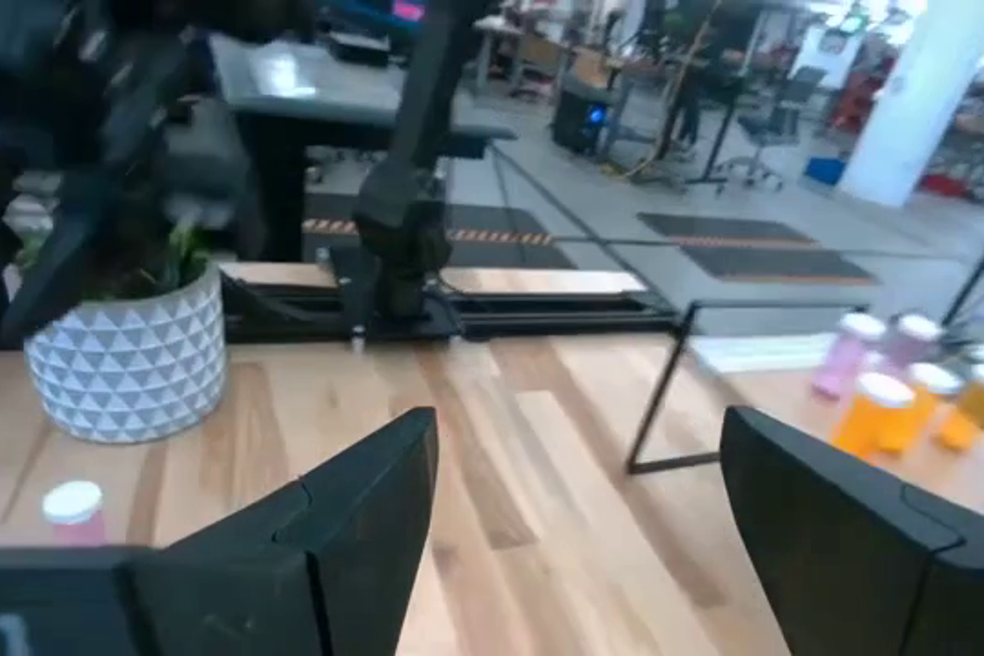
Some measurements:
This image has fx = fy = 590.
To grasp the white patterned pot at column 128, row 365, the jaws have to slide left.
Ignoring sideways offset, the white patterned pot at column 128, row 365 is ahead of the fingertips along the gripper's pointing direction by 28.3 cm.
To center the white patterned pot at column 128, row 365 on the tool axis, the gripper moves 29.5 cm to the left and 11.3 cm down.
